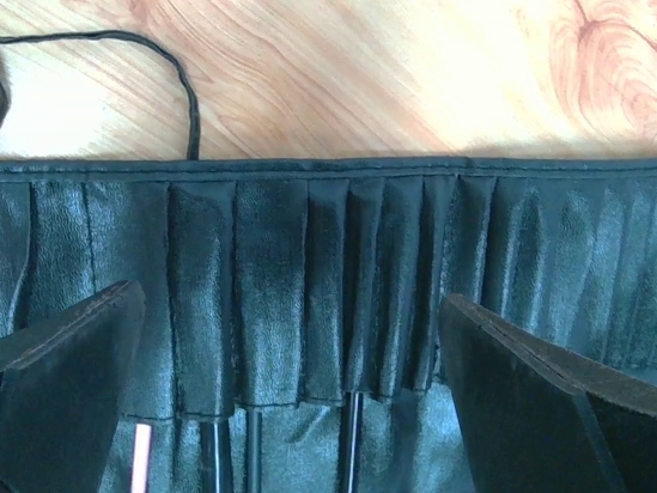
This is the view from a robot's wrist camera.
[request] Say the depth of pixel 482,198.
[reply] ~0.196 metres
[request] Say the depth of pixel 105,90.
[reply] ~0.155 metres
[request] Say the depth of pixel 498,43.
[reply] ~0.185 metres
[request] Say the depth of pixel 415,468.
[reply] ~0.222 metres
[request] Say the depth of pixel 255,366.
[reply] ~0.187 metres
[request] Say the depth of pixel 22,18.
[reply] ~0.143 metres
